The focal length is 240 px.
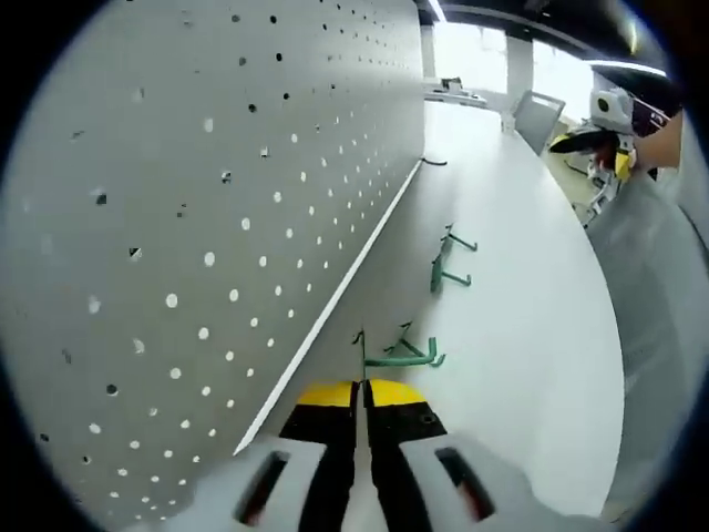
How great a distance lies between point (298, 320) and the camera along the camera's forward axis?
0.173 m

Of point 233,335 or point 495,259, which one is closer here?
point 233,335

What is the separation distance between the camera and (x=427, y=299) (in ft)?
0.715

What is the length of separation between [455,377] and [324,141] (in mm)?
203

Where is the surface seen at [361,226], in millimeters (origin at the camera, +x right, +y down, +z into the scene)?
(5, -46, 243)

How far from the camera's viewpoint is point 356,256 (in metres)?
0.250

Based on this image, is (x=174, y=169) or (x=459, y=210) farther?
(x=459, y=210)

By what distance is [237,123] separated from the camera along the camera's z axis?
7.9 centimetres

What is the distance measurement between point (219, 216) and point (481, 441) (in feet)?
0.714

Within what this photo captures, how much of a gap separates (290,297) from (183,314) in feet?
0.271

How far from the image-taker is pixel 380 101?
0.202 metres

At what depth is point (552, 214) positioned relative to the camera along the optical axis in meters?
0.302

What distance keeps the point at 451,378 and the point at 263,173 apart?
0.192 meters

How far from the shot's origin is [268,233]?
0.399ft

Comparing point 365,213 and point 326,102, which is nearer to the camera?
point 326,102

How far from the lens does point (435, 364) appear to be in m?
0.172

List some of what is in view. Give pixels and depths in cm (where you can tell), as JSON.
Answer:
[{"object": "green hook", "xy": [396, 357]}, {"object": "pegboard", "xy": [199, 221], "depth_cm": 7.9}]

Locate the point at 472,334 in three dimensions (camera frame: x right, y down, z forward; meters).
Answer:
(0.103, 0.057, 0.186)
